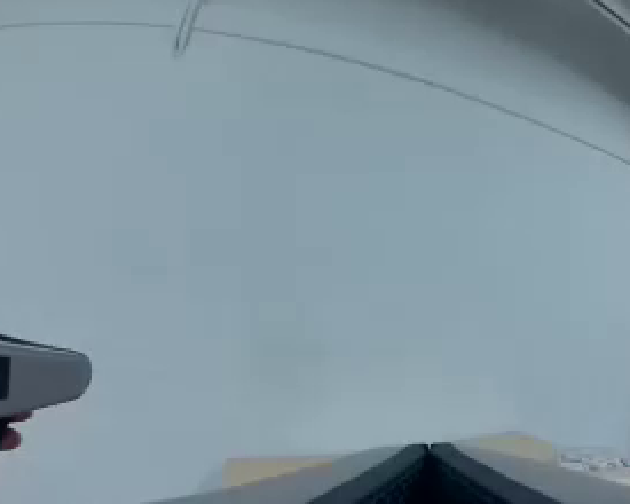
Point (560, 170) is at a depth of 127 centimeters.
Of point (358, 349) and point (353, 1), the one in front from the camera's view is point (358, 349).
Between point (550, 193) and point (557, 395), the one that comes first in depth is point (557, 395).
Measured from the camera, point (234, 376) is 94 centimeters away.
